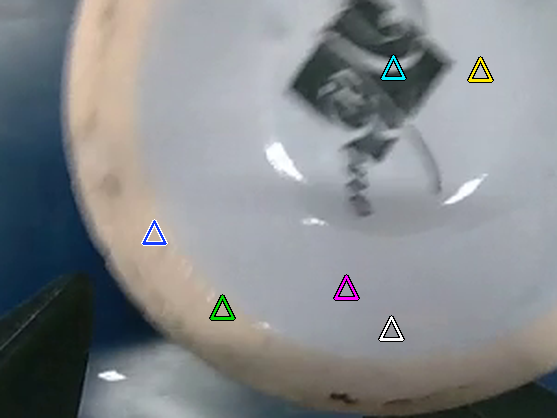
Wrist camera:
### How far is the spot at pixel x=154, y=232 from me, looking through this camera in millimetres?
77

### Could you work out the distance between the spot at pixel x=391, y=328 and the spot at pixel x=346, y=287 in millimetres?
6

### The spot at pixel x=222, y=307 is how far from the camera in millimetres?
77

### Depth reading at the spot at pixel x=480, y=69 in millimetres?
75

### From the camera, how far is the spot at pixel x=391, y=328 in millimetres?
78

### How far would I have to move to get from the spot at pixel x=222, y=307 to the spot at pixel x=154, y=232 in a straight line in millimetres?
11

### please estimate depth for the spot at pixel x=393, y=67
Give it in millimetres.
76

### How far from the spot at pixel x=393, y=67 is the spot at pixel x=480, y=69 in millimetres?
9

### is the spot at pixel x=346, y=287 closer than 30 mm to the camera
No

